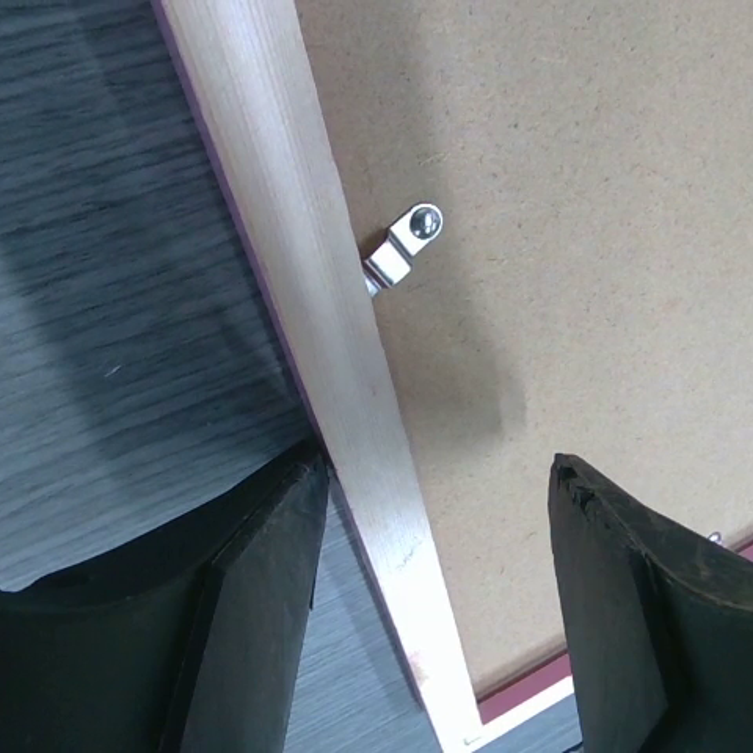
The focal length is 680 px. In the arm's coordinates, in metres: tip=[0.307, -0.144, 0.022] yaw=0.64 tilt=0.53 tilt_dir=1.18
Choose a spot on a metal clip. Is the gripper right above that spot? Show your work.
Metal clip: pixel (414, 228)
Going straight down, the gripper lands at: (411, 434)
Gap right in the picture ≈ 0.001 m
Gap up in the picture ≈ 0.050 m
Picture right, in the arm's axes = (cos(yaw), sin(yaw)) = (cos(0.64), sin(0.64)) = (0.802, 0.597)
Picture up, in the arm's axes = (-sin(yaw), cos(yaw)) = (-0.597, 0.802)
Move = gap right × picture right + gap up × picture up = 0.001 × (0.802, 0.597) + 0.050 × (-0.597, 0.802) = (-0.029, 0.041) m
Target = tip + move = (0.307, -0.144) + (-0.029, 0.041) = (0.278, -0.103) m
Distance to move = √((-0.029)² + 0.041²) = 0.050 m
Lined up (within 0.02 m)? 0.050 ≥ 0.02, so no
